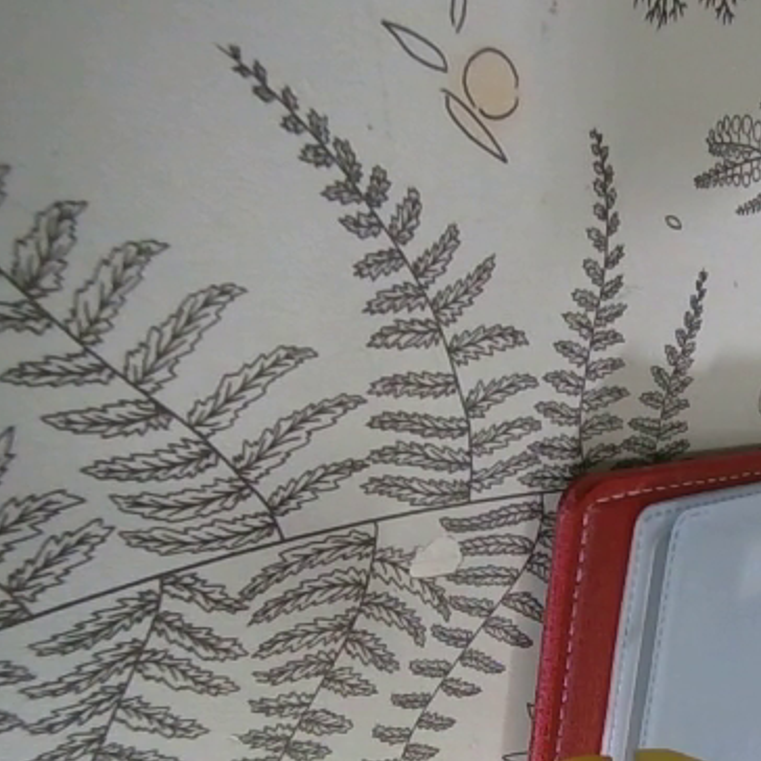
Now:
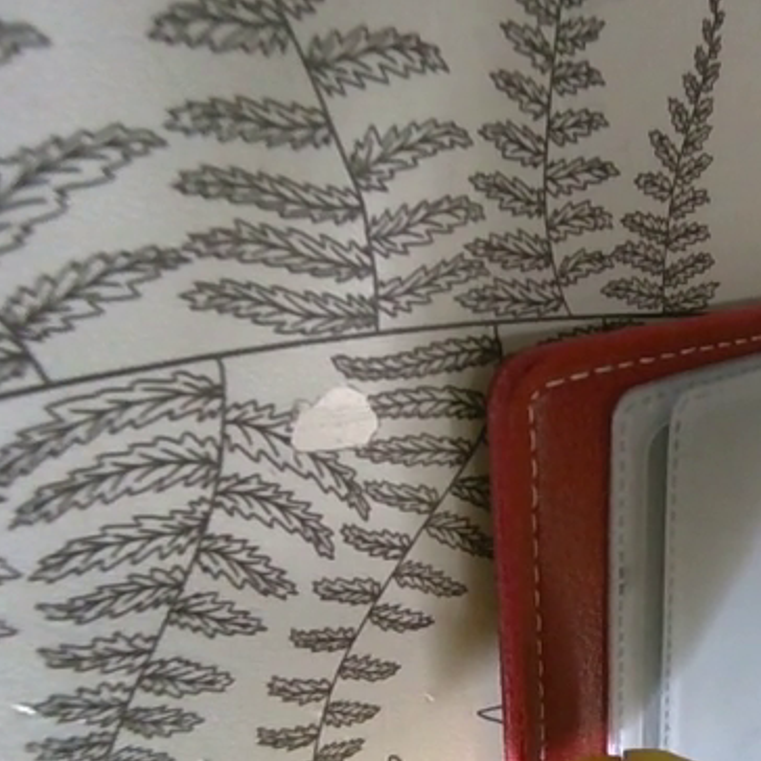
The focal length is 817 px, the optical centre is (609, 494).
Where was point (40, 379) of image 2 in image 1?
[279, 537]
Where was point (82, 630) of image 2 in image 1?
[274, 689]
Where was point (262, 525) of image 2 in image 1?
[385, 624]
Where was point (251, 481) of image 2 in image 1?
[383, 596]
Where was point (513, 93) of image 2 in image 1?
[566, 352]
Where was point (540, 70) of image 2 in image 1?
[584, 337]
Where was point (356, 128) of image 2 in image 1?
[471, 383]
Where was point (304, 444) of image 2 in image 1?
[416, 573]
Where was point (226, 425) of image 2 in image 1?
[374, 562]
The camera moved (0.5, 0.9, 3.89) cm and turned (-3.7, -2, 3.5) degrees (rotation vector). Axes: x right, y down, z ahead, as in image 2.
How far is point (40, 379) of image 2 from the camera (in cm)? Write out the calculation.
Match in image 1: (279, 537)
Lens distortion: small
Without the rotation = (279, 537) rotated by (3.7, 2, -3.5) degrees = (314, 503)
Parallax in x = 314 - 40 = 274 px
Pixels from centre = 314 - 609 = -295 px
Depth = (focal length * move right - pixels from centre * move ahead) / parallax = (817 * 0.5 - (-295) * 3.89) / 274 = (408.5 - (-1147.55)) / 274 = 1556.05 / 274 = 5.7 cm
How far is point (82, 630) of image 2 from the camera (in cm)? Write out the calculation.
Match in image 1: (274, 689)
Lens distortion: small
Without the rotation = (274, 689) rotated by (3.7, 2, -3.5) degrees = (322, 650)
Parallax in x = 322 - 82 = 240 px
Pixels from centre = 322 - 609 = -287 px
Depth = (focal length * move right - pixels from centre * move ahead) / parallax = (817 * 0.5 - (-287) * 3.89) / 240 = (408.5 - (-1116.43)) / 240 = 1524.93 / 240 = 6.4 cm
